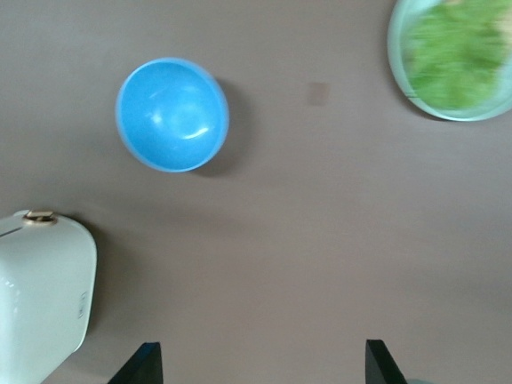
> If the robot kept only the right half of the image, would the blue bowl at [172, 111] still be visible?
No.
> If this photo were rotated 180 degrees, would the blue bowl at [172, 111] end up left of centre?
No.
